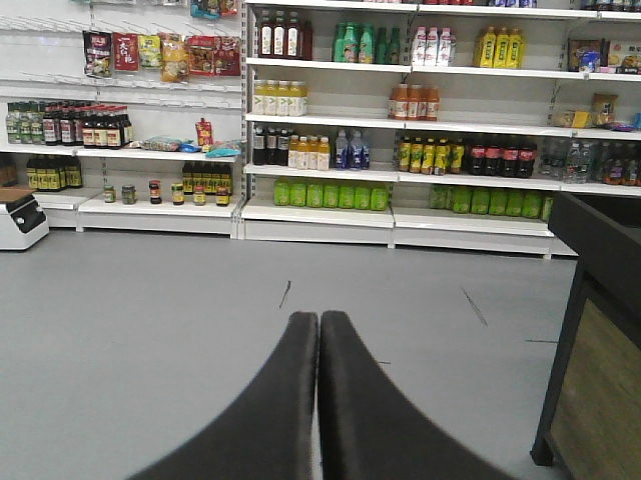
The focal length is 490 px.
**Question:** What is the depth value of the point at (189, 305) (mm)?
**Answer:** Approx. 2115 mm

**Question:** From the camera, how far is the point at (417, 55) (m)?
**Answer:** Approx. 2.675 m

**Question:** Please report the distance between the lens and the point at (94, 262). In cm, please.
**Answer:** Approx. 249.9 cm

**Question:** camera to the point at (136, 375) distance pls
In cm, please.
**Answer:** Approx. 164.2 cm

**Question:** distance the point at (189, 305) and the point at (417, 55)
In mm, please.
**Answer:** Approx. 1748 mm

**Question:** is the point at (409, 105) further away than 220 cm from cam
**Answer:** Yes

